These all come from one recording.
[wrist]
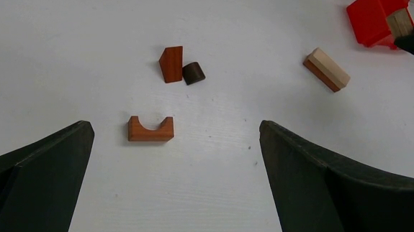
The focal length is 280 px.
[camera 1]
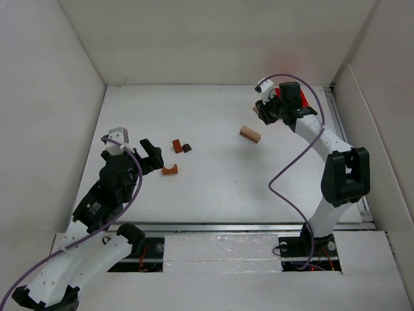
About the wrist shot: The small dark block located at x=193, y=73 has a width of three centimetres.
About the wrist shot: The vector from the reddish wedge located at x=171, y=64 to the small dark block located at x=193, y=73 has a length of four centimetres.
